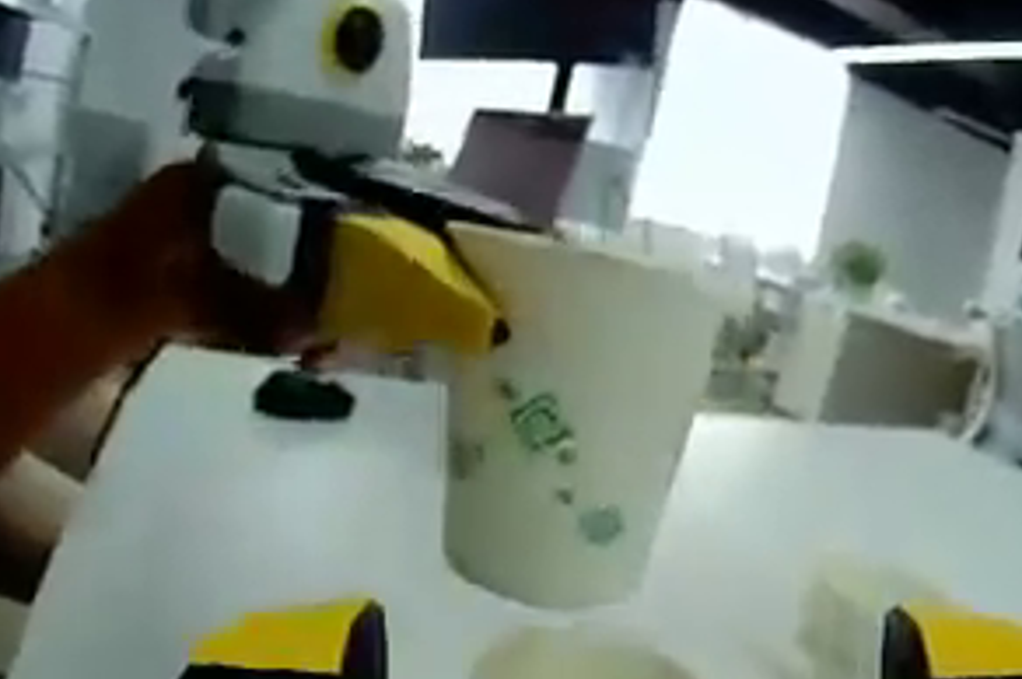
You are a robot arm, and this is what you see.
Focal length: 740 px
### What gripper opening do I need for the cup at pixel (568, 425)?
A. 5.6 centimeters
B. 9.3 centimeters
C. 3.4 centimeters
A. 5.6 centimeters

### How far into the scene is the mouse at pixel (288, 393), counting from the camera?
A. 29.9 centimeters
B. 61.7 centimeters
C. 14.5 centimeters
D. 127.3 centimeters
B. 61.7 centimeters

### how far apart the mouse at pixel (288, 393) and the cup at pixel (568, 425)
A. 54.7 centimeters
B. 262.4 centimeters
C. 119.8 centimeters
A. 54.7 centimeters

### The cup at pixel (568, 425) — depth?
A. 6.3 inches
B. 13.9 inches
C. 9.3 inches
A. 6.3 inches

